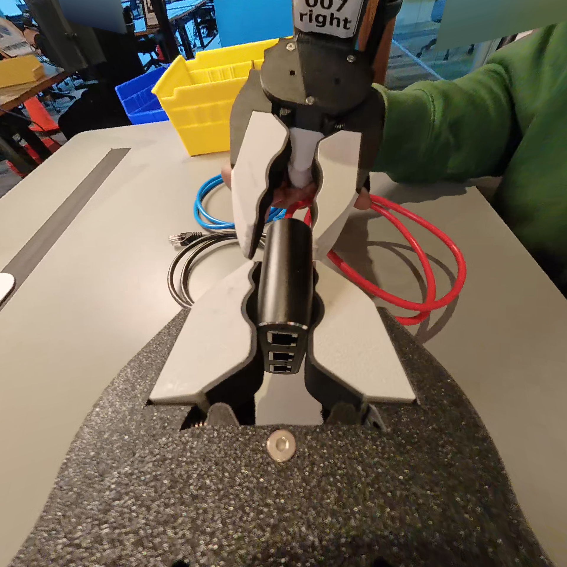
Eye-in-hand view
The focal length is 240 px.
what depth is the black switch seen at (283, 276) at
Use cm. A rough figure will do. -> 9
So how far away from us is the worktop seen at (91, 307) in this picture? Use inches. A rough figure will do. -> 10
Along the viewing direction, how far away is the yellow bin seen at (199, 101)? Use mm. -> 365
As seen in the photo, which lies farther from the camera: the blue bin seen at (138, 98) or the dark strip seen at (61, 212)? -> blue bin
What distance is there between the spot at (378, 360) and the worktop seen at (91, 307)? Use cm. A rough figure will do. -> 30
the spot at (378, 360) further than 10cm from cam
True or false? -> false
